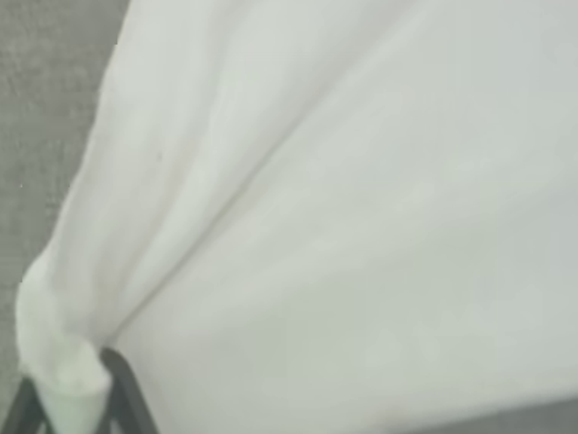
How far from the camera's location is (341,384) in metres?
0.136

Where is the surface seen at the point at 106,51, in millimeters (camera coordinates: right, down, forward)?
(-43, -39, 172)

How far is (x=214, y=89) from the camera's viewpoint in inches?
5.79

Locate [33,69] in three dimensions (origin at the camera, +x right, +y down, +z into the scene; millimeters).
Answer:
(-59, -35, 167)

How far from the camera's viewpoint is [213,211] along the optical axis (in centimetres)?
13.7

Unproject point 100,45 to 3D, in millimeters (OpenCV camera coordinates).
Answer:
(-44, -41, 173)

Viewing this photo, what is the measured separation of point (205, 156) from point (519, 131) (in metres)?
0.066

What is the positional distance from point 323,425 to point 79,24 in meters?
0.110

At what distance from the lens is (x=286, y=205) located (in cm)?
14.5

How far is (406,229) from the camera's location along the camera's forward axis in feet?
0.489

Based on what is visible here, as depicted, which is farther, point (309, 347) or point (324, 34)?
point (324, 34)

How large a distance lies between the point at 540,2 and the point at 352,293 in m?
0.088

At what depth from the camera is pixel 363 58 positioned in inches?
6.53

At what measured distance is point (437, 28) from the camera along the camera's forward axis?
0.176 meters

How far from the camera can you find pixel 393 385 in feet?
0.452

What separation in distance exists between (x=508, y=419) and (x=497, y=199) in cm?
4.3

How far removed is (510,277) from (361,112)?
0.043 metres

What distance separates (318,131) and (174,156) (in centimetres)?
3.2

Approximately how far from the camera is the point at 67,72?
16.8cm
